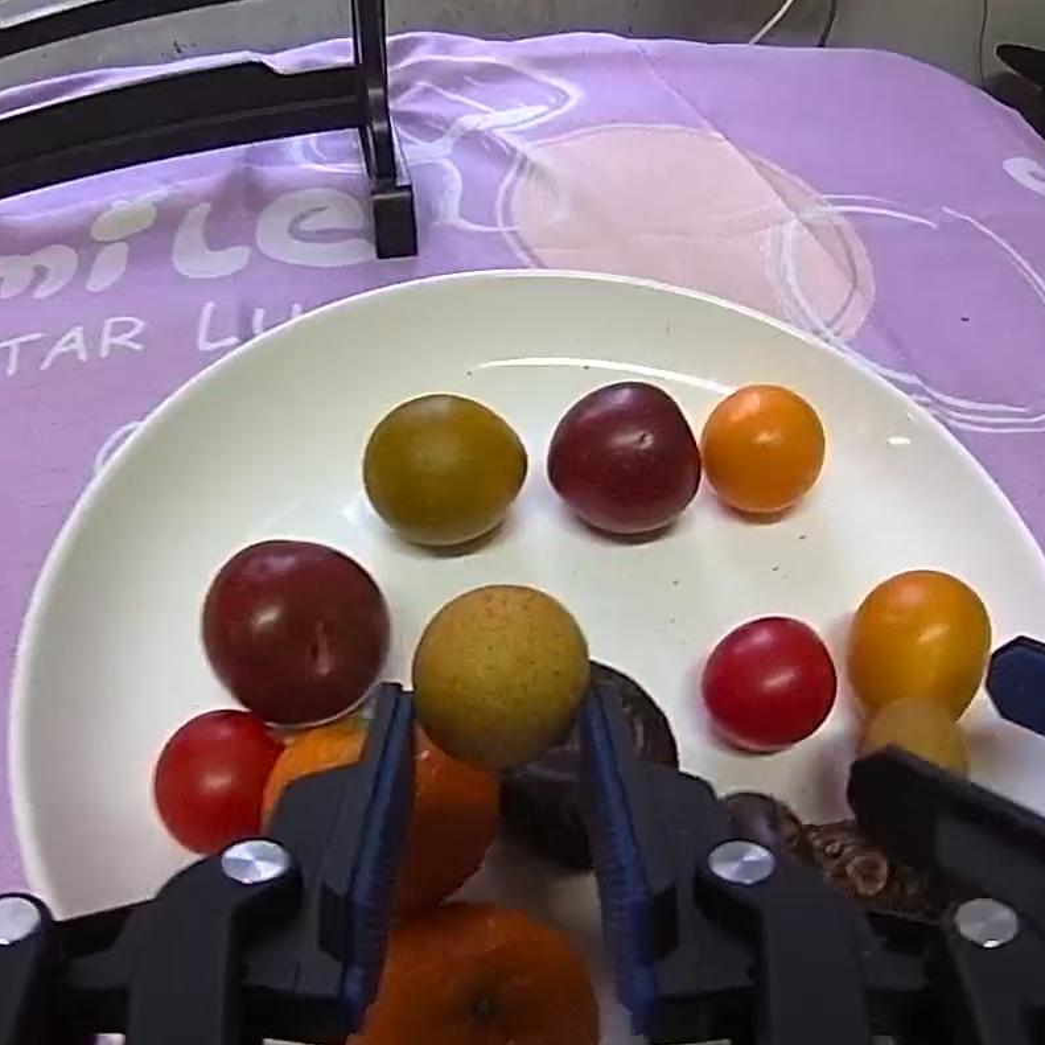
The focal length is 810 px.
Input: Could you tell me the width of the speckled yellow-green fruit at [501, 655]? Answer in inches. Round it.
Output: 1 inch
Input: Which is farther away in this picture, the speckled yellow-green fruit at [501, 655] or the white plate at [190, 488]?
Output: the white plate
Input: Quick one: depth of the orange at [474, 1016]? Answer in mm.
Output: 110 millimetres
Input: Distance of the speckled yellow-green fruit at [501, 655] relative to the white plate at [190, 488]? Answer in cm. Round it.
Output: 13 centimetres
